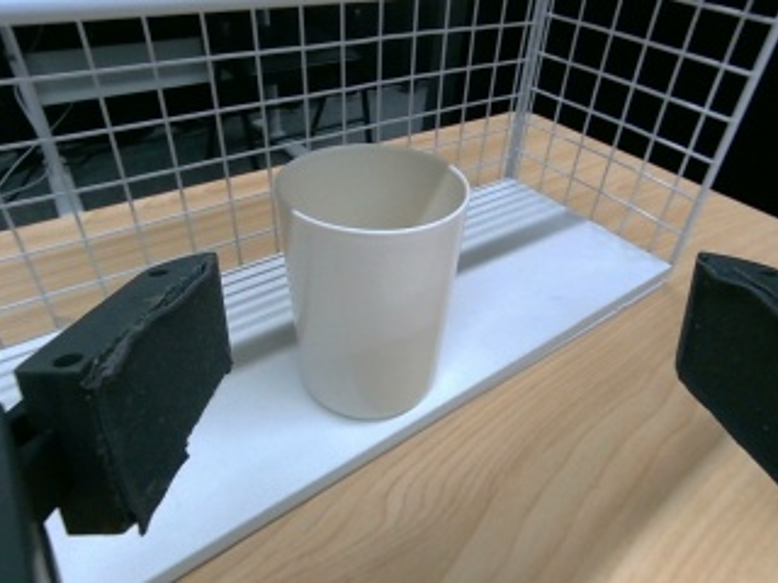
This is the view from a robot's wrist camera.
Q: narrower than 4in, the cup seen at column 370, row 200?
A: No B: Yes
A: B: Yes
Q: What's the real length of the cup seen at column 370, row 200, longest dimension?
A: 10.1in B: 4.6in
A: B: 4.6in
